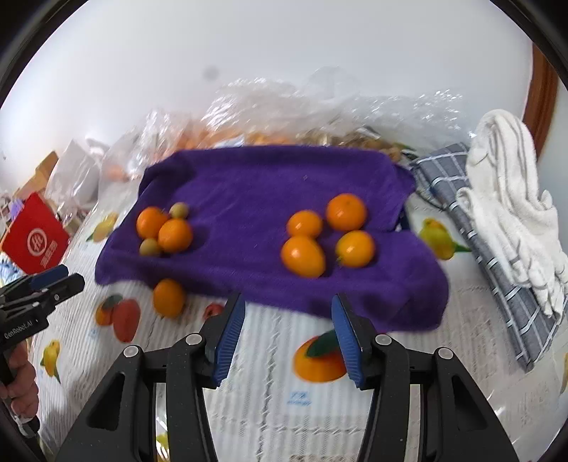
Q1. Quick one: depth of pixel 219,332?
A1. The depth is 78 mm.

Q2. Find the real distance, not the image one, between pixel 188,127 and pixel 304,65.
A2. ~233 mm

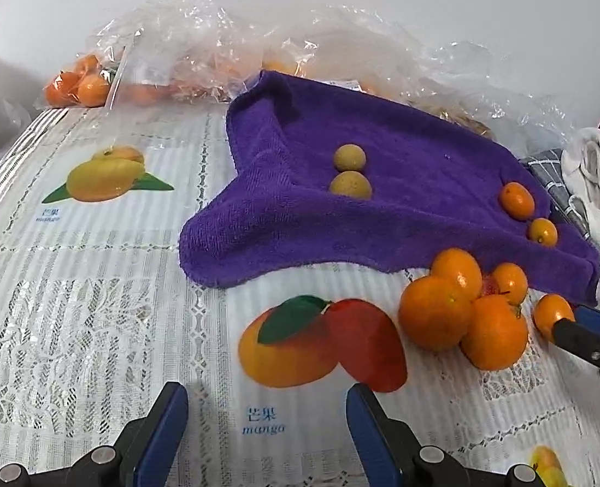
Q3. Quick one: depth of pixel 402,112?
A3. The depth is 345 mm.

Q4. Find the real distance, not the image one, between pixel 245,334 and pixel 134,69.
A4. ~271 mm

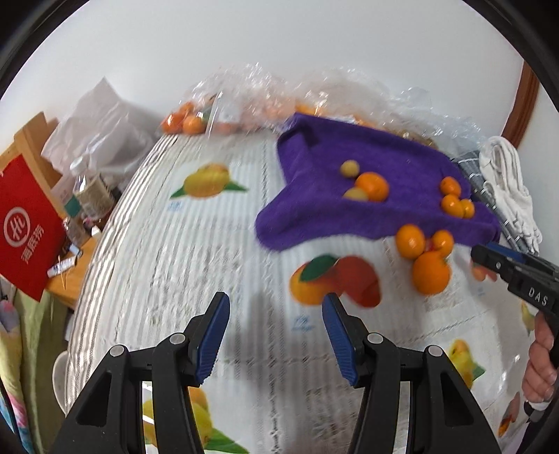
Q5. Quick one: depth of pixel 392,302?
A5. The depth is 167 mm.

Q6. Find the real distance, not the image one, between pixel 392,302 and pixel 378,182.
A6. ~131 mm

